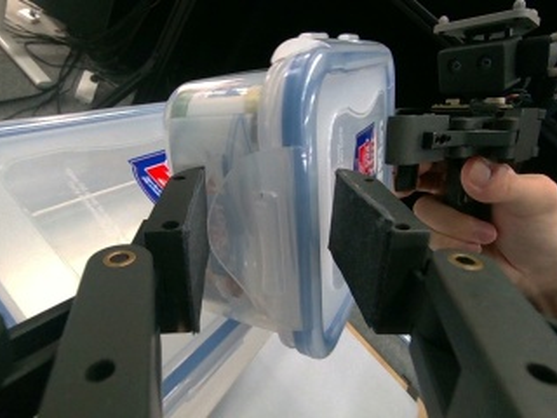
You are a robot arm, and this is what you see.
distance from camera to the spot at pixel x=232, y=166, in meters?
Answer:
0.127 m.
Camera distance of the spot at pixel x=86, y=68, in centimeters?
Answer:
165.6 cm.
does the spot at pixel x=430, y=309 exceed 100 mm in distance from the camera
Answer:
No.
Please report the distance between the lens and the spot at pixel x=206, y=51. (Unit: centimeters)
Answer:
120.0 cm.
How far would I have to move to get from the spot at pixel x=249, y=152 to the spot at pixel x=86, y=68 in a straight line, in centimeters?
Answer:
187.3 cm.
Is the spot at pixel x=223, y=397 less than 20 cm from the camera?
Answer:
No.
